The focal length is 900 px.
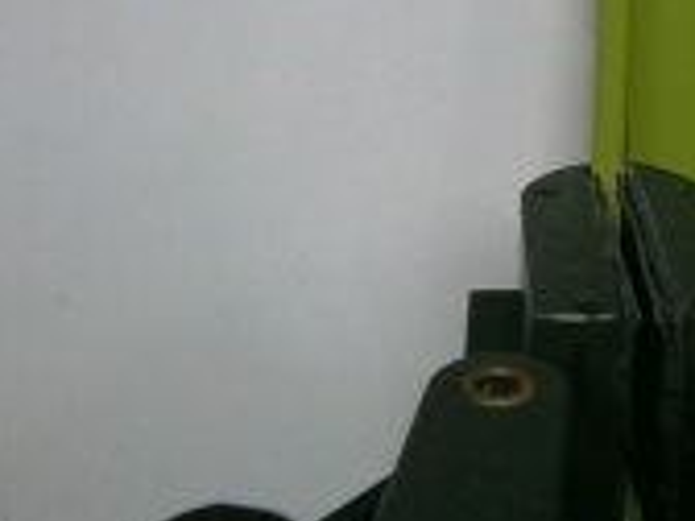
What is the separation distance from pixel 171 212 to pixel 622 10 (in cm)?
7.1

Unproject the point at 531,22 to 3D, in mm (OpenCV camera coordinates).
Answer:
(30, -38, 141)

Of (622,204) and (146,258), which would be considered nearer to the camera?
(622,204)

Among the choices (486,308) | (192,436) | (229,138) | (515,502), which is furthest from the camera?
(229,138)

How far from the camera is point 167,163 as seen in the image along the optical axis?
0.138 m

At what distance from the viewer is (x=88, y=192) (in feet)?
0.452

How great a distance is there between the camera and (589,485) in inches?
2.96

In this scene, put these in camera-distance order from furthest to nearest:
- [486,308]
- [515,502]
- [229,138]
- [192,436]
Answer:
[229,138], [192,436], [486,308], [515,502]

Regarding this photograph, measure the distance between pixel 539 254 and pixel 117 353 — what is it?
0.212ft

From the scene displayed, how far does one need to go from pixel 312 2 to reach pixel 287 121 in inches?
0.97

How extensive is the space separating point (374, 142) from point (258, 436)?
0.045 m

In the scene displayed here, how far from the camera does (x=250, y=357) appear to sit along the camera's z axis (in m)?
0.122

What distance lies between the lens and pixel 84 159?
5.55 inches

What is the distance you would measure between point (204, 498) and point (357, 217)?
4.1 centimetres

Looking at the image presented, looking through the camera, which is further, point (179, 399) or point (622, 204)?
point (179, 399)

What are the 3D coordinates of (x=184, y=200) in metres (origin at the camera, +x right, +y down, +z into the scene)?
(-0.022, -0.009, 0.135)

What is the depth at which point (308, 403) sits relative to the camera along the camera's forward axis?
11.7 centimetres

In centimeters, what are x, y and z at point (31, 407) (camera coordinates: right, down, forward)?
(-3.8, 1.8, 12.4)

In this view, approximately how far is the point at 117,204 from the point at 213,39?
0.032 metres

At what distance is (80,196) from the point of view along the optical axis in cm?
13.8

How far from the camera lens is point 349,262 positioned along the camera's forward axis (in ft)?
0.412

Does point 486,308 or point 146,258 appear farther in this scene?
point 146,258

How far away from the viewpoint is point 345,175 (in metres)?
0.132
